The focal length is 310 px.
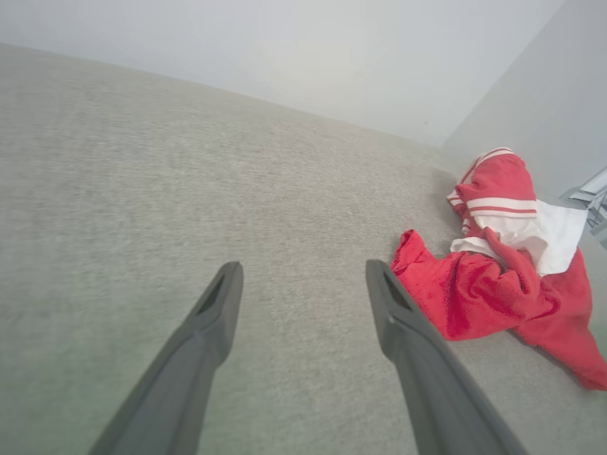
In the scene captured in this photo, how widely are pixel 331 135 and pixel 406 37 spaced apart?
0.330 m

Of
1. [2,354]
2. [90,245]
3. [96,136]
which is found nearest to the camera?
[2,354]

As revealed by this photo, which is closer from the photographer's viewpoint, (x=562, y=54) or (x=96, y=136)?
(x=96, y=136)

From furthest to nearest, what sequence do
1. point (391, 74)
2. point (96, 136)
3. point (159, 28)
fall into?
point (391, 74) > point (159, 28) > point (96, 136)

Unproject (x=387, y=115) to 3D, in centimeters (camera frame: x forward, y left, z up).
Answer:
(65.0, -17.8, 23.8)

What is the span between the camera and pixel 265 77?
0.510 meters

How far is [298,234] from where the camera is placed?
22.1cm

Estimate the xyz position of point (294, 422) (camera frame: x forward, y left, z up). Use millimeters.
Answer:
(153, 4, -95)

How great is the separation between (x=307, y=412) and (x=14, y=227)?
175 mm

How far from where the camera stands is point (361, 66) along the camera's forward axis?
543mm

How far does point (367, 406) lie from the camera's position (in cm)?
17.1

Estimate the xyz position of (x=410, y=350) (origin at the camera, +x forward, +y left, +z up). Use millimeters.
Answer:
(73, -25, -29)

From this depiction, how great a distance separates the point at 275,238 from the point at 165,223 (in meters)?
0.069

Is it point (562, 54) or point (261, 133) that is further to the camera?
point (562, 54)

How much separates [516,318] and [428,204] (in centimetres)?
14.0

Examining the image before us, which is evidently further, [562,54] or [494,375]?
[562,54]

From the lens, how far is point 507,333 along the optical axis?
25.1 centimetres

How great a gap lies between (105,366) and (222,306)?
9.2 centimetres

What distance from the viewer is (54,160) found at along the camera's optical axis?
0.188m

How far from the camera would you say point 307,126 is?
33.2 cm

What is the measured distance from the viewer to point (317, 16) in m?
0.456

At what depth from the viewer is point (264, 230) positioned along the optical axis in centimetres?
21.2

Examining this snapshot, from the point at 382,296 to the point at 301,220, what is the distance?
0.481 ft
